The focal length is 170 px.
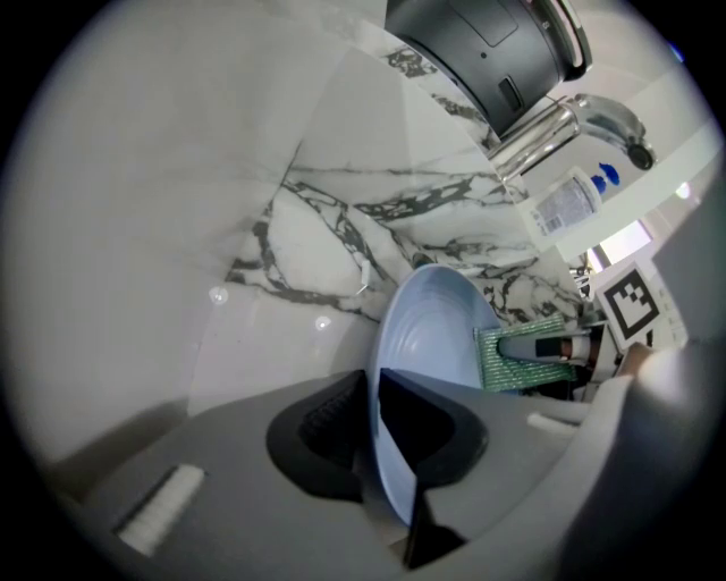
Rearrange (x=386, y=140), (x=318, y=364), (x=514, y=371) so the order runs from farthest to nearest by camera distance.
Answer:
(x=514, y=371)
(x=386, y=140)
(x=318, y=364)

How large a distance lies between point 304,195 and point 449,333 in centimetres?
21.1

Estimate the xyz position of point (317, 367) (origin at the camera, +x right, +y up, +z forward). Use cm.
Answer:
(-3.0, -4.8, 9.6)

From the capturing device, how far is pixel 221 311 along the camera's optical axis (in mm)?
77

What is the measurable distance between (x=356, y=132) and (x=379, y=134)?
19mm

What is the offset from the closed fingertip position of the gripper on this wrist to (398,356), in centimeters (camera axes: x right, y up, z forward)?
(1.9, -0.4, 2.6)

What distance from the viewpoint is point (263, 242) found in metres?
0.107

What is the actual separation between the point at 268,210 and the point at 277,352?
10.8 centimetres

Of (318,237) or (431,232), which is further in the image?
(431,232)

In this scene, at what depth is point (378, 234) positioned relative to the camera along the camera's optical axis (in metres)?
0.187

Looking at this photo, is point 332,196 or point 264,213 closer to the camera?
point 264,213

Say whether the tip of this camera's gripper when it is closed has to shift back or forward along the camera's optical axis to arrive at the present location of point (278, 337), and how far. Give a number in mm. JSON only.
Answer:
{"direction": "back", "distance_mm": 20}

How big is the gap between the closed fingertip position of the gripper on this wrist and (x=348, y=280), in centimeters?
6.9

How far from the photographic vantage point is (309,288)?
114 mm

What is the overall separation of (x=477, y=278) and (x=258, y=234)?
0.345 meters

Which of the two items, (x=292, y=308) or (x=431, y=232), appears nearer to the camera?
(x=292, y=308)

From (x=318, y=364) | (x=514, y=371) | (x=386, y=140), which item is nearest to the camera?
(x=318, y=364)

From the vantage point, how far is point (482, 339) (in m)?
0.194

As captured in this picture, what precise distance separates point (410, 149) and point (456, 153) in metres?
0.043

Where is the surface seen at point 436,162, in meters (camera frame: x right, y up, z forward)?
(0.065, 0.117, 0.131)

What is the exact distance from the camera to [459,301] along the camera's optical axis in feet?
0.655

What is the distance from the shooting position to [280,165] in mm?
123

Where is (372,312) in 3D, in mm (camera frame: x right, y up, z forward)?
(5, -20, 136)

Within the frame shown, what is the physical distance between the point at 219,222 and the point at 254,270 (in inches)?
1.81

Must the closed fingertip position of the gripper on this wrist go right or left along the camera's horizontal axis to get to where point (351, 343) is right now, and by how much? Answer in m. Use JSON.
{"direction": "left", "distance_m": 0.018}

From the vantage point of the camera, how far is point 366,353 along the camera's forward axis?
11.9 cm

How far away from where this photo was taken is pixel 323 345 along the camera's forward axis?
104mm
